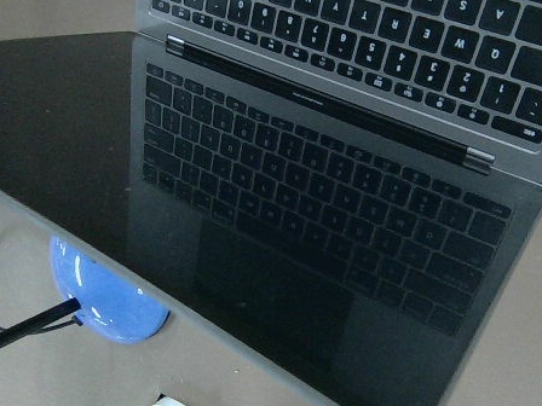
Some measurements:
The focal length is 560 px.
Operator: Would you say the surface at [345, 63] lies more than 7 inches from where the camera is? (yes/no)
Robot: Yes
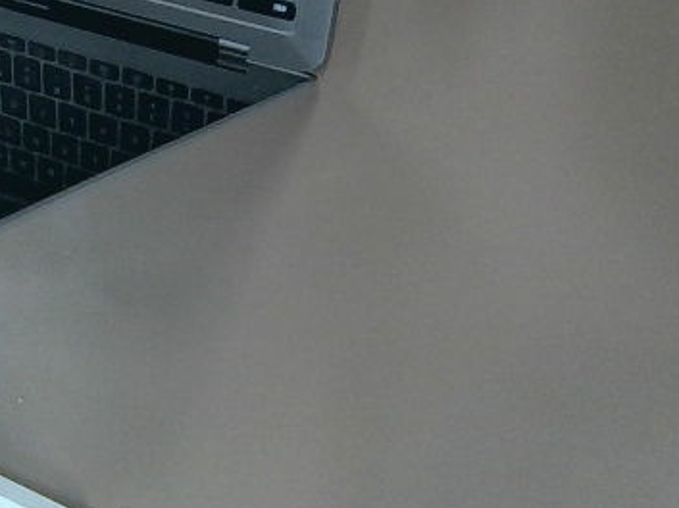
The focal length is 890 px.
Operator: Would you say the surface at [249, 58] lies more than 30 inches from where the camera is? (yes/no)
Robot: No
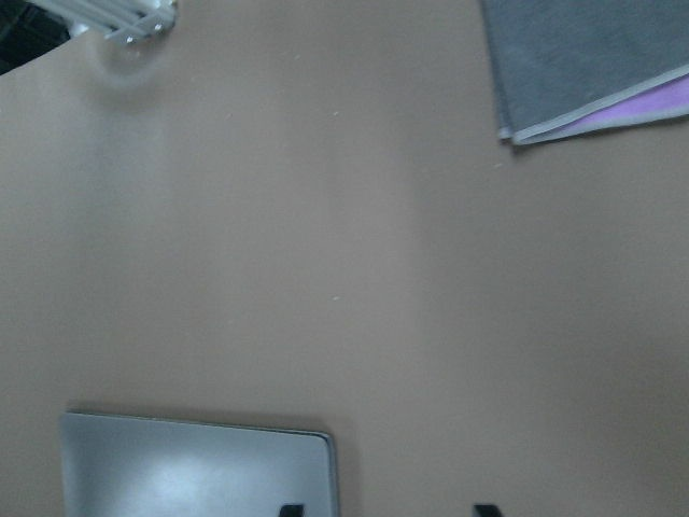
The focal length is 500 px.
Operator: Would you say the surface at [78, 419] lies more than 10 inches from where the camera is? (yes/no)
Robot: Yes
